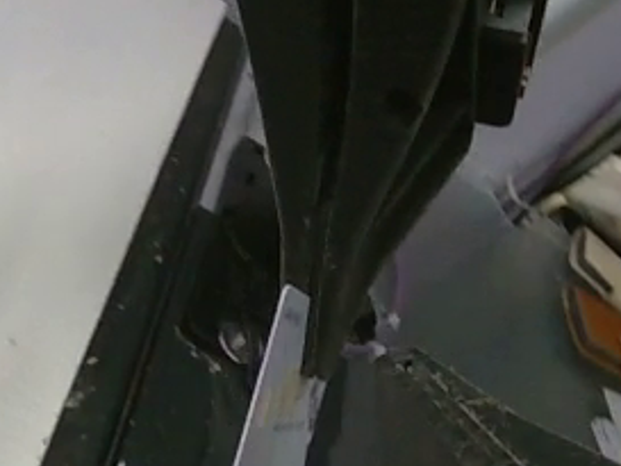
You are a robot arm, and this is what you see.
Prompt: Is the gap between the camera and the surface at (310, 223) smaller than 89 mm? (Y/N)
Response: N.

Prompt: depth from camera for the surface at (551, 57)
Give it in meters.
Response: 0.798 m from the camera.

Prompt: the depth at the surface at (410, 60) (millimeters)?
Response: 179 mm.

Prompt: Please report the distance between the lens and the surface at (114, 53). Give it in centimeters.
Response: Approximately 61.8 cm.

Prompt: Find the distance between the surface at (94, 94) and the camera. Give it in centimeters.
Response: 57.6 cm or so.

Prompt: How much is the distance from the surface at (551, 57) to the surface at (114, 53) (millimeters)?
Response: Around 388 mm, point to point.

